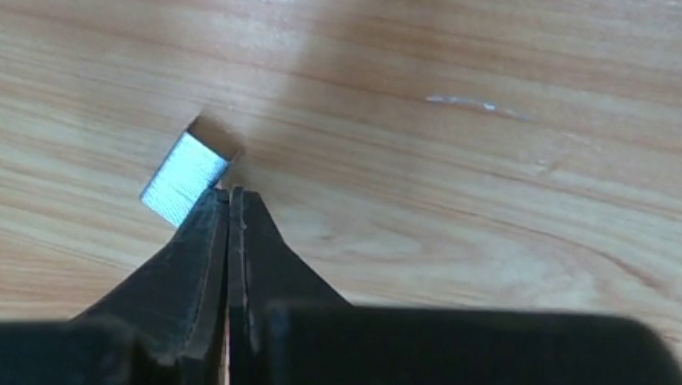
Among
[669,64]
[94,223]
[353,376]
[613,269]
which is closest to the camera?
[353,376]

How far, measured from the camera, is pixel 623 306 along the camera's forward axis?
0.151 m

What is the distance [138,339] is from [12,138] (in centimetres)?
13.9

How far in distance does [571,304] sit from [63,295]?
13.2 centimetres

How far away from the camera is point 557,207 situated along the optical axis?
141 millimetres

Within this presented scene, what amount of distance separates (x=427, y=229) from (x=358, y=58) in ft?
0.137

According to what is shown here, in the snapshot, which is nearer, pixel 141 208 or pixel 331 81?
pixel 331 81

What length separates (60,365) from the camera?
3.2 centimetres

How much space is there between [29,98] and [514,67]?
110mm

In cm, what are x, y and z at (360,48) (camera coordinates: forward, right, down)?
(12.9, 0.3, -2.8)

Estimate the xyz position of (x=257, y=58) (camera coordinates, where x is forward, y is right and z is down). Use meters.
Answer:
(0.134, -0.018, -0.028)

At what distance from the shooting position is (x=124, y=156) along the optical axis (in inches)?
6.02

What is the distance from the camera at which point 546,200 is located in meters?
0.140

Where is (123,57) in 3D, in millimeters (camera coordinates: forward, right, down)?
(139, -48, -30)

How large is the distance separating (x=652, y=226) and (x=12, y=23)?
0.142m

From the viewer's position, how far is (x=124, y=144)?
0.496ft

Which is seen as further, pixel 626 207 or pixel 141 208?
pixel 141 208

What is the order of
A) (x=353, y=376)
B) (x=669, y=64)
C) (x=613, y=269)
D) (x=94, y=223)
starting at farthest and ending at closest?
(x=94, y=223) > (x=613, y=269) > (x=669, y=64) > (x=353, y=376)

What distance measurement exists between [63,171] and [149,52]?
0.045 meters

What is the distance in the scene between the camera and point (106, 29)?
0.446ft

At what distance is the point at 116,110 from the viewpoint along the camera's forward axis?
14.6cm

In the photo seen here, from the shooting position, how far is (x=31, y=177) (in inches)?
6.38

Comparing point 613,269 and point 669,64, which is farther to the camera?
point 613,269
